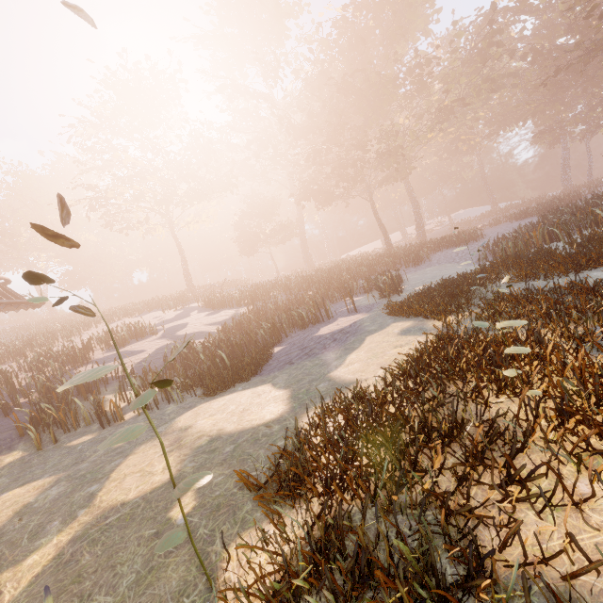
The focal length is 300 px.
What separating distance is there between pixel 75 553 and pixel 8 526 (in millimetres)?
2914

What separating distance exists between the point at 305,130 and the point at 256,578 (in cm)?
4178

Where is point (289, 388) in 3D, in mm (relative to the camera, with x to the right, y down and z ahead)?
(-292, 2161, 7477)

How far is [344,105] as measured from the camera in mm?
34969

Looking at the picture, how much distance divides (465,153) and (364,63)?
29684 mm

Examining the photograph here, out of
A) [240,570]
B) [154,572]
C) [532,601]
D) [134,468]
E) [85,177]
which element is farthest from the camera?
[85,177]

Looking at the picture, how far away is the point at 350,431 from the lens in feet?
14.1

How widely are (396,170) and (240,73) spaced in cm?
2751

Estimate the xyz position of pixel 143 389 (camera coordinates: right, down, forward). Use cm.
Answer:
(-607, 339, 1159)

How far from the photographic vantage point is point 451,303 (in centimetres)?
930

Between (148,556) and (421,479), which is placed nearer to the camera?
(421,479)

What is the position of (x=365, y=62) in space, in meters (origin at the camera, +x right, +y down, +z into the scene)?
(7.70, -28.91, 36.50)

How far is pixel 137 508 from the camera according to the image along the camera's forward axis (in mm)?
4680

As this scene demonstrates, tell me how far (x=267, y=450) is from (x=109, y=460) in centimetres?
465

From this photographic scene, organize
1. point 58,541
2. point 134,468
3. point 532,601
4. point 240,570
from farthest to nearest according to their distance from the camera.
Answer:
point 134,468
point 58,541
point 240,570
point 532,601

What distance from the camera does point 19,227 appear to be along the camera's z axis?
2115 inches

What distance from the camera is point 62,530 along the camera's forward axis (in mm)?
4809

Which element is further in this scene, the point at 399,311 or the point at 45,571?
the point at 399,311

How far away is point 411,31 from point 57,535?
180ft

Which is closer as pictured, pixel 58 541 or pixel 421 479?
pixel 421 479

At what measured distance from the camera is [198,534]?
12.0ft

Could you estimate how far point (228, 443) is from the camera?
18.8 ft

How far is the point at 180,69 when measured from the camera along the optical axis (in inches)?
1356
